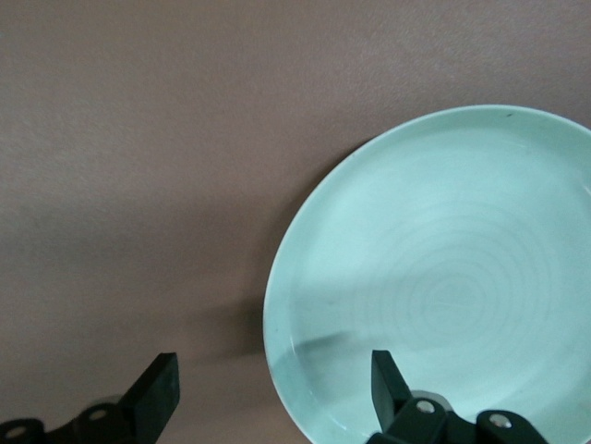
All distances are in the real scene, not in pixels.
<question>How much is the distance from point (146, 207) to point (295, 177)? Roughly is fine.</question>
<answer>0.07 m</answer>
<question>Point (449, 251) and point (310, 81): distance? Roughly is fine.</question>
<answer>0.10 m</answer>
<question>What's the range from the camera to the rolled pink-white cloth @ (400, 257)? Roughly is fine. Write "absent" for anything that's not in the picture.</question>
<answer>absent</answer>
